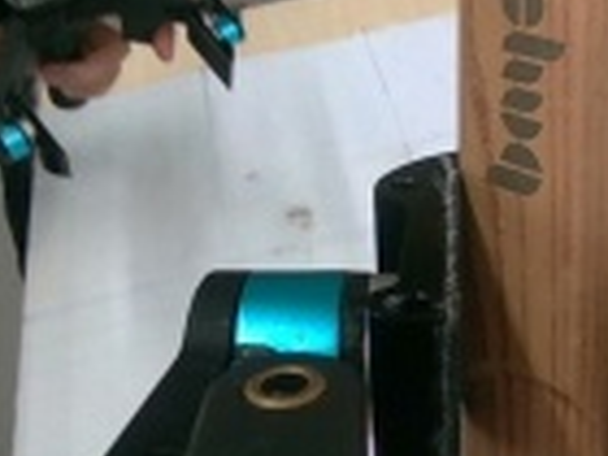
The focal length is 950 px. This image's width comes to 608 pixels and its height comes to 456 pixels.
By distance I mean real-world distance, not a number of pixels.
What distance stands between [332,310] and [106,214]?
560mm

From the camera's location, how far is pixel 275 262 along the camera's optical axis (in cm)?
57.3

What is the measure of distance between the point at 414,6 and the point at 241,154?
8.35 inches

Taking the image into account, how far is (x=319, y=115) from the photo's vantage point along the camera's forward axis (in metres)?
0.658

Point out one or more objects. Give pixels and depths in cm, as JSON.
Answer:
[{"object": "handle", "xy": [566, 6], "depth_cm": 8.3}]

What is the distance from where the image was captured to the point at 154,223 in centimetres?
61.8

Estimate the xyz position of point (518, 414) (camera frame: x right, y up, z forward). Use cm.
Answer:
(2.2, -1.9, 9.4)

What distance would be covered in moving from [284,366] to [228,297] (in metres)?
0.017

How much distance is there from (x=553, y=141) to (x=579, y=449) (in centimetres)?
3.1

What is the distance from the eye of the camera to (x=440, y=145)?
0.613 meters

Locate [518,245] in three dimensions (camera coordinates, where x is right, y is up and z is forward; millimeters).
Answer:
(21, -2, 90)

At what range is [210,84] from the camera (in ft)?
2.323

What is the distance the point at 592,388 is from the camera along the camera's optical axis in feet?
0.300

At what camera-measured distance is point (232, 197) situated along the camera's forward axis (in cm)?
62.0

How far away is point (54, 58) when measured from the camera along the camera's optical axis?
53.3 cm
